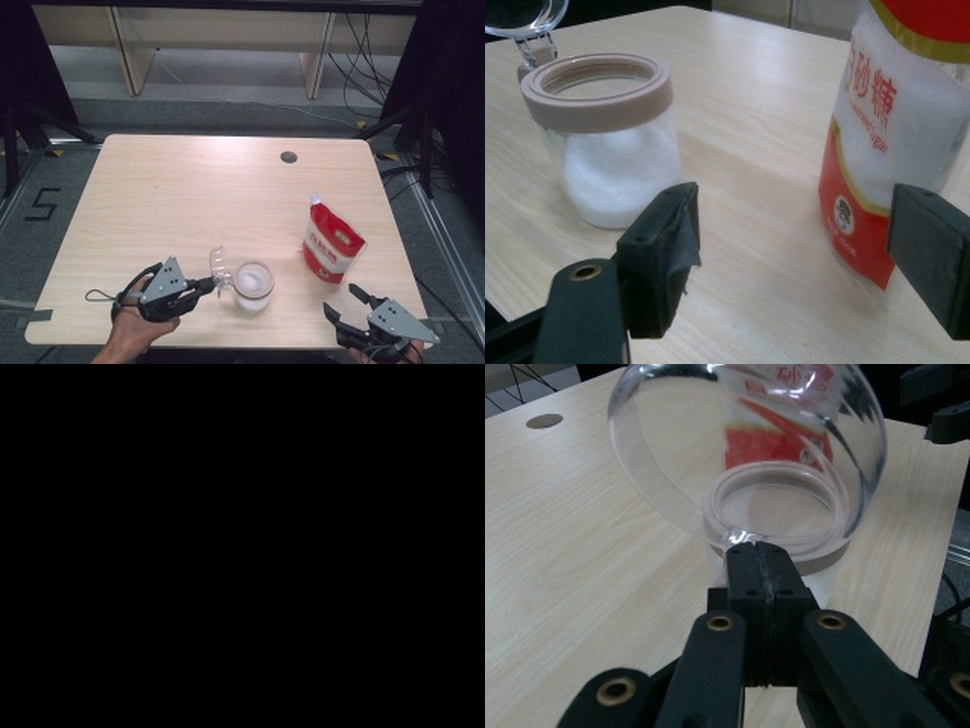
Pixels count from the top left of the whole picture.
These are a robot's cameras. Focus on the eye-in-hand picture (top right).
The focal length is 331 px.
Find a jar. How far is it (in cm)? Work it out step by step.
Pixel: (605, 143)
Edges: (557, 158), (670, 106)
Size in pixels = √((670 - 557)² + (158 - 106)²) = 124 px
Physical size ≈ 7.2 cm
Depth = focal length · physical size / size in pixels = 331 · 7.2 / 124 = 19.2 cm
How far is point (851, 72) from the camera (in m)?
0.176
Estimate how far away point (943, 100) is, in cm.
11.6
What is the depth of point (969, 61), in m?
0.104
